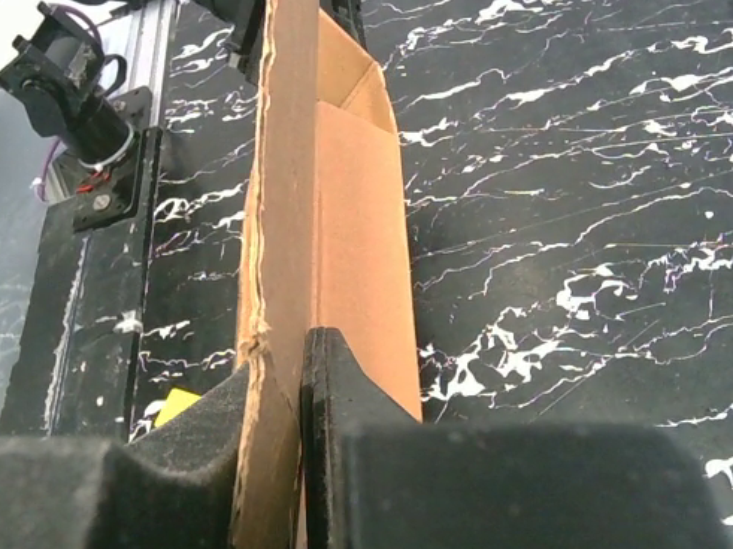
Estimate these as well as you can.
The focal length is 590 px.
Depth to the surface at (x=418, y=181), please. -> 462 millimetres
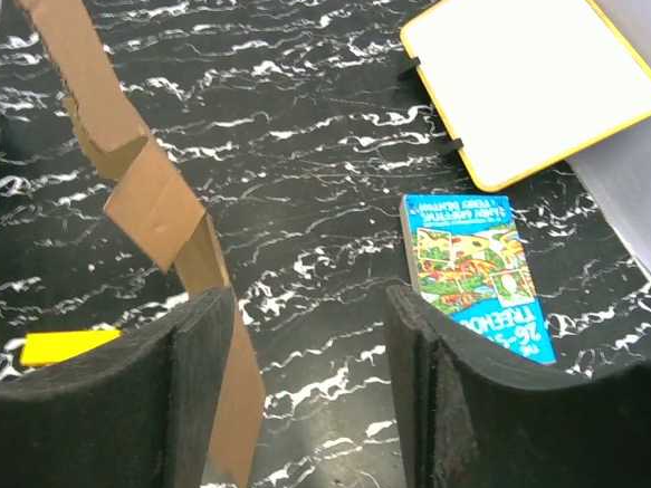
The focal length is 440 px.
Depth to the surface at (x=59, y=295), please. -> 458 millimetres
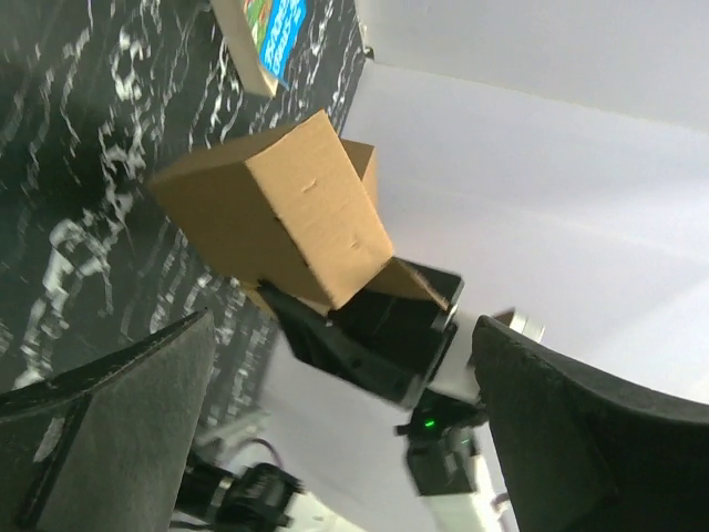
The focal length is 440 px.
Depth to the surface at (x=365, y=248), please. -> 235 millimetres
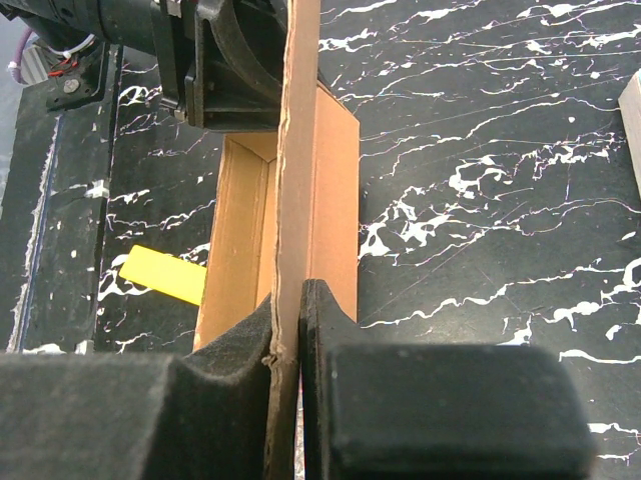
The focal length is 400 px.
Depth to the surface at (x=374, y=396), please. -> 30 millimetres
